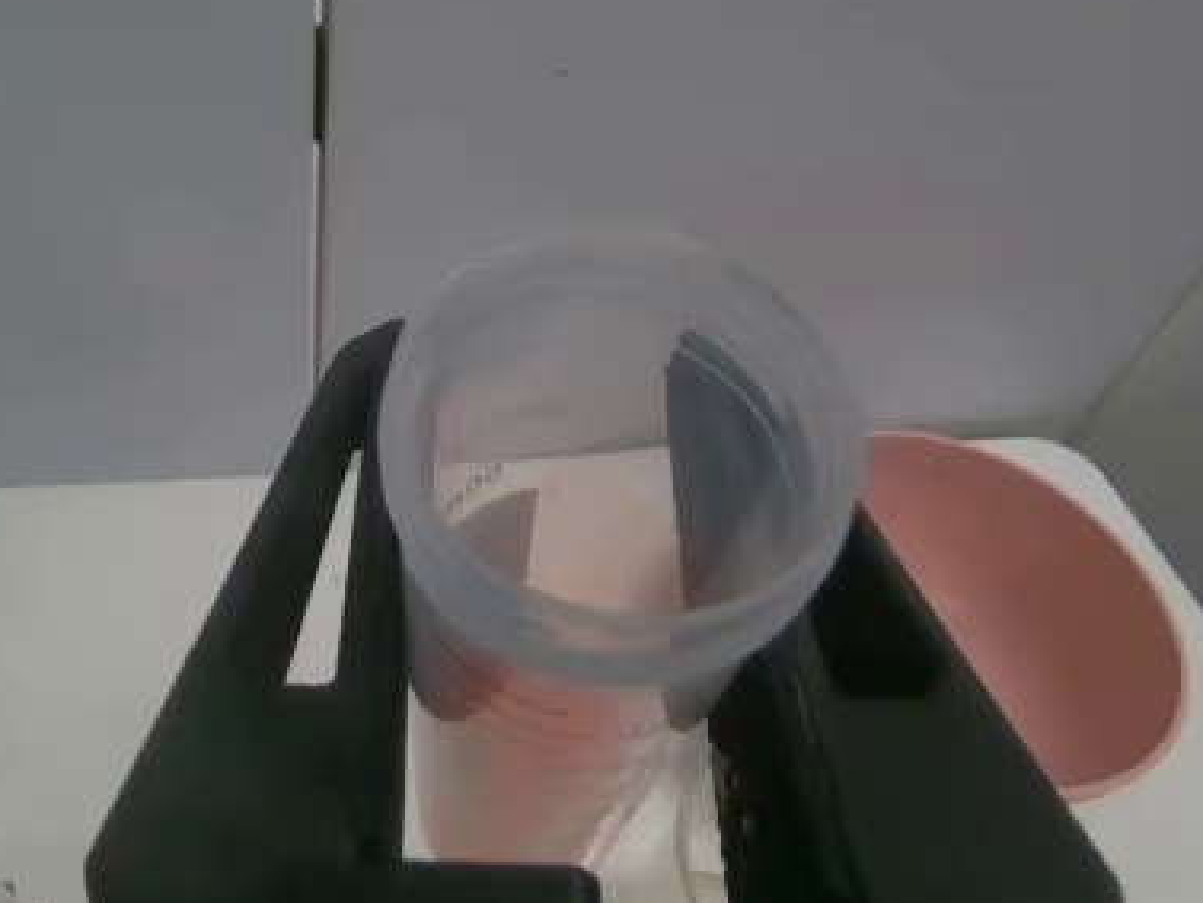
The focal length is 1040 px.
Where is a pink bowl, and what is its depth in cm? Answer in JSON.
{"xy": [1035, 588], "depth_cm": 40.8}
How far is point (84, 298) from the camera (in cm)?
37.1
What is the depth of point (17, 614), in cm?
39.6
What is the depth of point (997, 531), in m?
0.41
